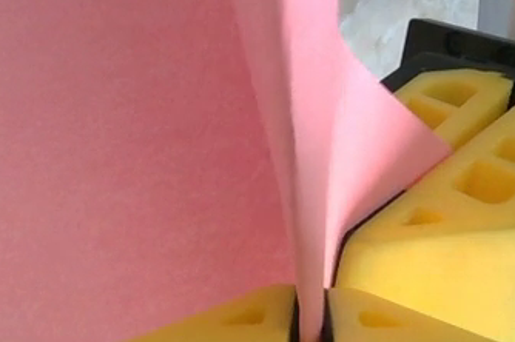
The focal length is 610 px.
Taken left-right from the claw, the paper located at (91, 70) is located six centimetres to the left.
